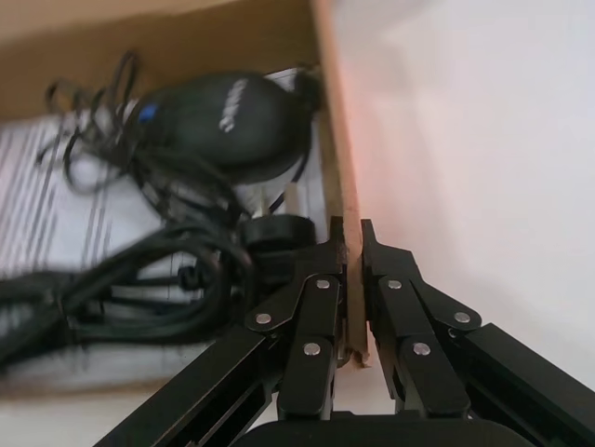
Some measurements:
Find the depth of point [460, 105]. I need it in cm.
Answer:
20.1 centimeters.
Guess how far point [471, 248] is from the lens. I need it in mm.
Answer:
178 millimeters.
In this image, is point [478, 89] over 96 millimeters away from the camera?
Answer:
Yes.
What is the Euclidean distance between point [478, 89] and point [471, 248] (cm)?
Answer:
8.3 centimeters.
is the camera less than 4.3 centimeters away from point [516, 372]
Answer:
No.
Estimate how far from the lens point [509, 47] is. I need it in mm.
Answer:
200 millimeters.
